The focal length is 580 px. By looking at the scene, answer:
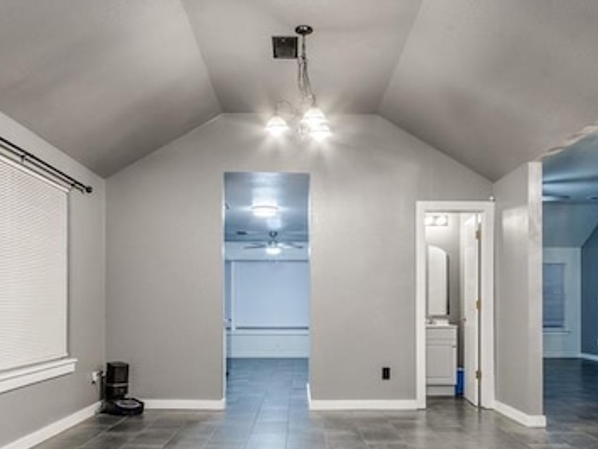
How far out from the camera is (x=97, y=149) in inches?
219

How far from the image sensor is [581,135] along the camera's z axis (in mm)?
4326

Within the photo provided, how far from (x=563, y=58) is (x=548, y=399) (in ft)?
14.5

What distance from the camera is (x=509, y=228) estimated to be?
5.60 meters

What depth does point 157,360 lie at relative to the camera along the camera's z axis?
19.8 ft

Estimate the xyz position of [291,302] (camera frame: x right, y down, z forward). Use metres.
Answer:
(-0.14, 1.73, 12.45)

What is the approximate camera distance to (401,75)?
16.4 feet

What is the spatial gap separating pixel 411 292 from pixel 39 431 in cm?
364

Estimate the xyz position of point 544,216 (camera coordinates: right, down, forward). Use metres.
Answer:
(4.69, -0.14, 10.64)

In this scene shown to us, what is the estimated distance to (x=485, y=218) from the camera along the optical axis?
6120 millimetres

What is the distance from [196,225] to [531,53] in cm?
375

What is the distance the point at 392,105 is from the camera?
18.9 feet

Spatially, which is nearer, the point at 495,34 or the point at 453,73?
the point at 495,34

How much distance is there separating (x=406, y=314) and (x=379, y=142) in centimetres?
186

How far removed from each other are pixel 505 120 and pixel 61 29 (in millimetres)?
3235

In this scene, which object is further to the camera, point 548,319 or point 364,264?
point 548,319

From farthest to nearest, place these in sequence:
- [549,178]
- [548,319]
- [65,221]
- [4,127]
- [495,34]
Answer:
[548,319]
[549,178]
[65,221]
[4,127]
[495,34]

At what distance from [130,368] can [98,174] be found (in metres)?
2.01

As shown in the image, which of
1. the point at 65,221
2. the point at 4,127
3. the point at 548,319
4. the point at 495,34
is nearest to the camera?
the point at 495,34

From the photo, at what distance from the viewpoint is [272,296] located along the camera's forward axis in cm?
1254

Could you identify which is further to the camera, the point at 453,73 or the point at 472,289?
the point at 472,289

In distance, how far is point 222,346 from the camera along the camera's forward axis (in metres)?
6.01

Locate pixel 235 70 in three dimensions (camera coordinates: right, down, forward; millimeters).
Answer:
(-510, -1278, 5128)
